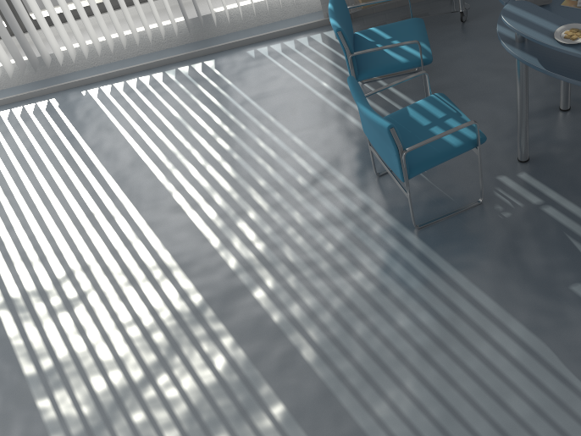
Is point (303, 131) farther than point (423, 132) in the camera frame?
Yes

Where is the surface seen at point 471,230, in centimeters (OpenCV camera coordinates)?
(92, 6, 380)

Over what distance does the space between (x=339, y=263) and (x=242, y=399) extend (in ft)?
2.87

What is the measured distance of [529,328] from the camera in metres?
3.31

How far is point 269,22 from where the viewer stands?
5.76m

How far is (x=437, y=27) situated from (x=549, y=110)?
4.01 feet

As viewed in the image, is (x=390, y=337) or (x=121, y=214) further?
(x=121, y=214)

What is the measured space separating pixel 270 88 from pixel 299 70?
0.25 meters

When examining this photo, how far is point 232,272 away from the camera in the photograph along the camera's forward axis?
3990 mm

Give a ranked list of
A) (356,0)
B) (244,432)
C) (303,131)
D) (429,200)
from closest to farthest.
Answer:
(244,432) → (429,200) → (303,131) → (356,0)

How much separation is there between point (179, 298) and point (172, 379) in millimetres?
508

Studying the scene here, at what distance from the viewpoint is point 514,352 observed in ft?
10.6

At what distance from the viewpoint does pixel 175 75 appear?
218 inches

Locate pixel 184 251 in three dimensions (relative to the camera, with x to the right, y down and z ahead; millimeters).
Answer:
(-589, 189, 4189)

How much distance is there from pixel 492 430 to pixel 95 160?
316 centimetres

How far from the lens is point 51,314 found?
408 centimetres

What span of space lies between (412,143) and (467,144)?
28 centimetres

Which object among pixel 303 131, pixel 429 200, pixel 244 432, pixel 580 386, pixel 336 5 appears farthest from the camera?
pixel 303 131

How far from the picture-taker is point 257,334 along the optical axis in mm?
3649

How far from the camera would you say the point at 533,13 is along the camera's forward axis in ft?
11.3

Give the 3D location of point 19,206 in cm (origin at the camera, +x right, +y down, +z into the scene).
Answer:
(-172, -7, 484)

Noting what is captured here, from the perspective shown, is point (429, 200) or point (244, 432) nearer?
point (244, 432)

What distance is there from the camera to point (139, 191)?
4663mm
